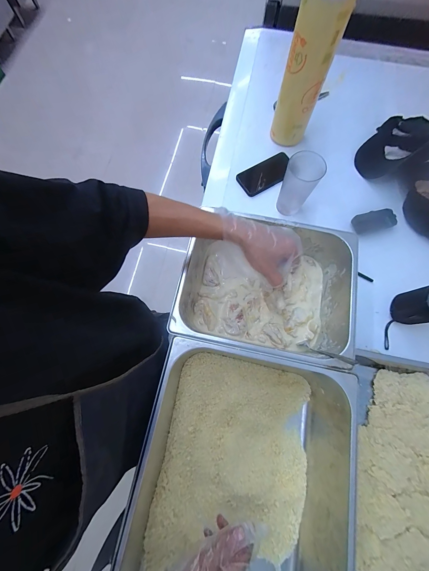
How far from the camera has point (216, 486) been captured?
445 millimetres

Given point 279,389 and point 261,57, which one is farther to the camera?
point 261,57

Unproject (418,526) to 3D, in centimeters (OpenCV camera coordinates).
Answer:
(36.2, 42.6, 42.6)

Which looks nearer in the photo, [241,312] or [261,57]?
[241,312]

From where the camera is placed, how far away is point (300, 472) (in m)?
0.458

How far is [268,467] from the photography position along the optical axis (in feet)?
1.499

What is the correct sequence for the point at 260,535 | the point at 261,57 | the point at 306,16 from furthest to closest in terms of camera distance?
the point at 261,57, the point at 306,16, the point at 260,535

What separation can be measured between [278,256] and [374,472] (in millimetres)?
448

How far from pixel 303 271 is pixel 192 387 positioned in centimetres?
35.4

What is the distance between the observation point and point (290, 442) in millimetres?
479

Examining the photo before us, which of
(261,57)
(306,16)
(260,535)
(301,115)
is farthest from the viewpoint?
(261,57)

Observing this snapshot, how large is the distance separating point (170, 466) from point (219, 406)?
142mm

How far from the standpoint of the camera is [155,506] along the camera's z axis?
0.424 m

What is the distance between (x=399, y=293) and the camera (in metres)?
0.559

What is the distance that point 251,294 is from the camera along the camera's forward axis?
53.2 centimetres

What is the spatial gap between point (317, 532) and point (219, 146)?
88.5cm

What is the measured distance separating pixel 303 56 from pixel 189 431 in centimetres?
78.5

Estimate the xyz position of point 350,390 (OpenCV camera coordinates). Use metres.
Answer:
(0.221, 0.169, 0.385)

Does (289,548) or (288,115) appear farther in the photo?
(288,115)

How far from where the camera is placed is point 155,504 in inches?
16.72

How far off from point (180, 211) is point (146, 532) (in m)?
0.541

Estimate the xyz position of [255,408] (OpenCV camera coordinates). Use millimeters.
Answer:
(83, 245, 475)

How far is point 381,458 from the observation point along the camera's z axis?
44.9 centimetres
